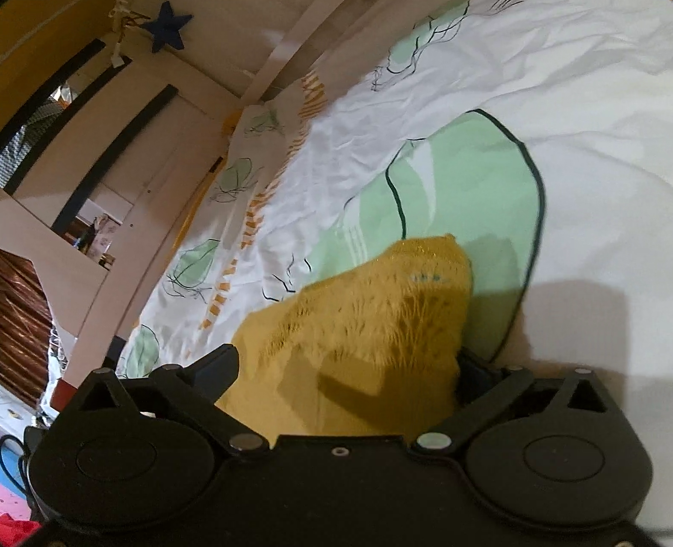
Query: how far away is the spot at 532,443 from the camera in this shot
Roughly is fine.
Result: 0.05 meters
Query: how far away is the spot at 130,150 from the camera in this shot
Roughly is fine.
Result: 0.87 meters
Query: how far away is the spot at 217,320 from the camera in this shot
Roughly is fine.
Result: 0.45 meters
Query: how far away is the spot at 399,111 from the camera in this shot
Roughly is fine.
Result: 0.32 meters
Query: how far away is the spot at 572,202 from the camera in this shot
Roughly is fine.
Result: 0.10 meters
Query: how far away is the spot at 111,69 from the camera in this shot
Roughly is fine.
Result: 0.80 meters
